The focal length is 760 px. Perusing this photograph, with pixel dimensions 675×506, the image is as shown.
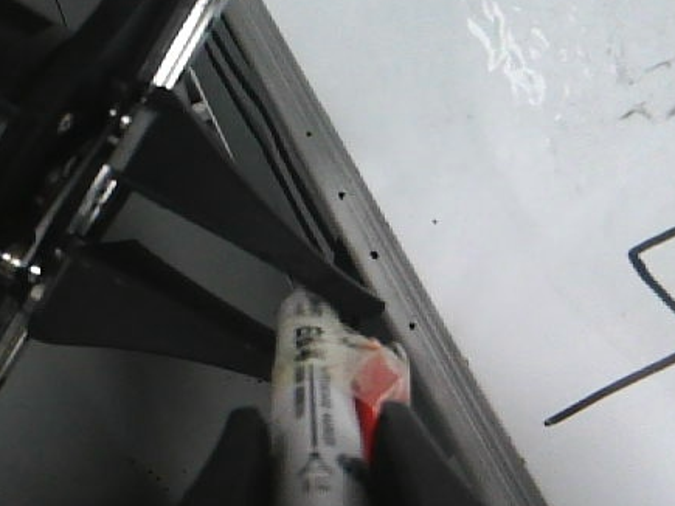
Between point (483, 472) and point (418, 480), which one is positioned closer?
point (418, 480)

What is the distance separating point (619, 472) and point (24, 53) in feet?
0.656

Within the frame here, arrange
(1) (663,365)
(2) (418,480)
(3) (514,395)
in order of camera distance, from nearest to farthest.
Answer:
1. (2) (418,480)
2. (1) (663,365)
3. (3) (514,395)

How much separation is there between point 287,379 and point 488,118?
167 millimetres

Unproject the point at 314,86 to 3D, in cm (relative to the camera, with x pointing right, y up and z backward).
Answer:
(-1.0, 7.1, -32.5)

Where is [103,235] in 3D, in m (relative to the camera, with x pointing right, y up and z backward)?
(-0.053, 0.004, -0.170)

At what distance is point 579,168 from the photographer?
0.249m

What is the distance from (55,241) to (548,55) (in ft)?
0.578

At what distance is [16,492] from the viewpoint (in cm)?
101.6

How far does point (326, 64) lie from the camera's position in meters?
0.322

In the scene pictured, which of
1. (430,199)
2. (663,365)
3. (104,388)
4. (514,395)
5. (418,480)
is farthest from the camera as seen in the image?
(104,388)

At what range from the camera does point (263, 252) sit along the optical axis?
17.1 cm

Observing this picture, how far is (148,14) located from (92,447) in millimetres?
995

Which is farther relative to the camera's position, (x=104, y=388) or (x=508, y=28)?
(x=104, y=388)

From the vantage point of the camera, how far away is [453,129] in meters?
0.279

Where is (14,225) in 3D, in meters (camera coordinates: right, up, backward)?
(-0.068, 0.006, -0.160)

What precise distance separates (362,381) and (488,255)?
0.439ft

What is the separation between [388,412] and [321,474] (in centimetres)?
1.5

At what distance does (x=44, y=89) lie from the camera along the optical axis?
15.7 centimetres

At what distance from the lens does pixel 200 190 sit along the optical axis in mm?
166

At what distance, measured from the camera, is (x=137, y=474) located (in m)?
1.049

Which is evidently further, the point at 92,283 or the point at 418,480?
the point at 92,283

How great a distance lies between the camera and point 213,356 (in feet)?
0.564
